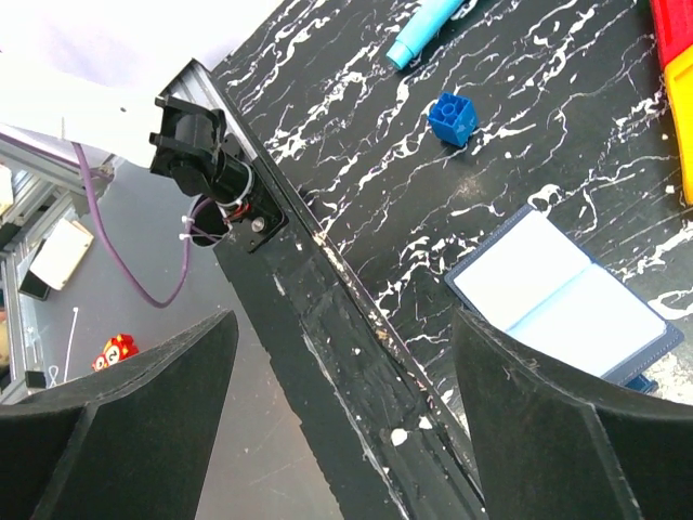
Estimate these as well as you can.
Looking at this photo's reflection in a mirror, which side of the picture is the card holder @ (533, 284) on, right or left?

left

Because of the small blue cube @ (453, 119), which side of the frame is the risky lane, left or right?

right

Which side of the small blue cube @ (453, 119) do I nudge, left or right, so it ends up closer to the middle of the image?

right

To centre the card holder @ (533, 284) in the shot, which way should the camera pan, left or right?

right

